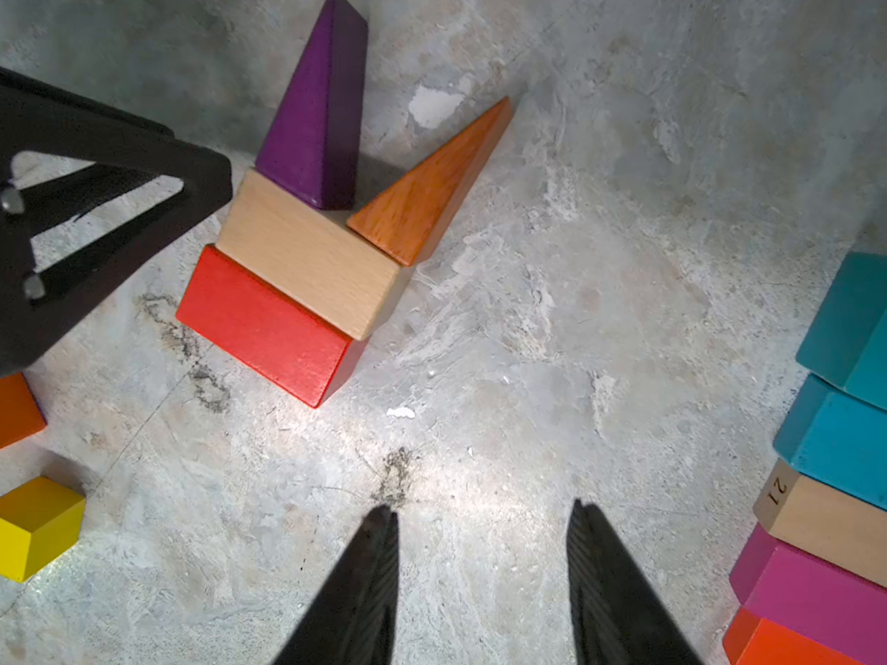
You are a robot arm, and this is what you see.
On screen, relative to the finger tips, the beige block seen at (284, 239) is higher.
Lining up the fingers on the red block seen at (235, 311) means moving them 3 in to the left and 0 in up.
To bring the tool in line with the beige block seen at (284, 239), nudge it left.
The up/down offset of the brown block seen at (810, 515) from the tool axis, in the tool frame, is 2 in down.
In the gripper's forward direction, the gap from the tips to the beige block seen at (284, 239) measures 3 in.
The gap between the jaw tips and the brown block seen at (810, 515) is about 5 in.
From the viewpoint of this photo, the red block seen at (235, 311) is 7 in away.
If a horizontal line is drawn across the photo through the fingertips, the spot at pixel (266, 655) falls below it.
